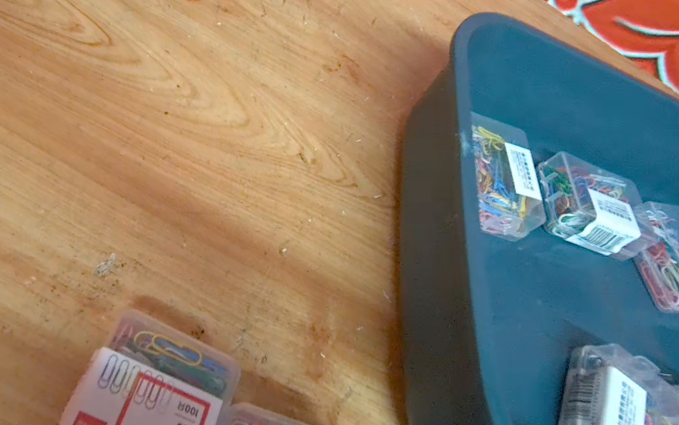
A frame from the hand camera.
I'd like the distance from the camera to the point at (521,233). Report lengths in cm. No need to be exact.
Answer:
30 centimeters
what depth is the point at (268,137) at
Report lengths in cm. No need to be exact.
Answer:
25 centimeters
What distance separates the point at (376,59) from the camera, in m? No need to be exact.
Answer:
0.33 meters
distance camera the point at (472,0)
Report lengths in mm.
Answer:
436 millimeters
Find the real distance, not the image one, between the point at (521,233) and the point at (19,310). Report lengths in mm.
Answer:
273 millimeters
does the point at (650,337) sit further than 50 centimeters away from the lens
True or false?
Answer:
false
